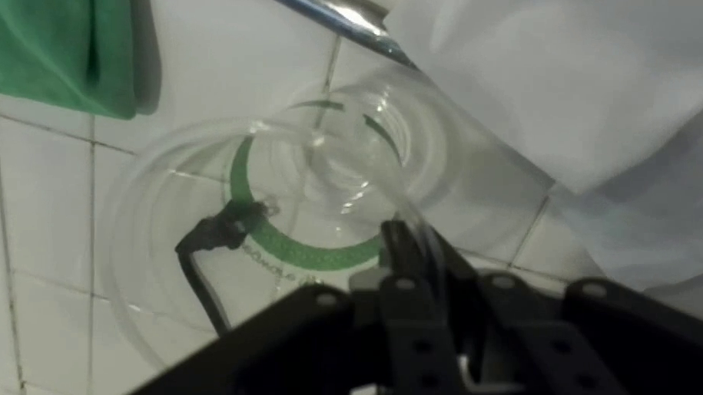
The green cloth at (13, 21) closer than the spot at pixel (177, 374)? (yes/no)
No
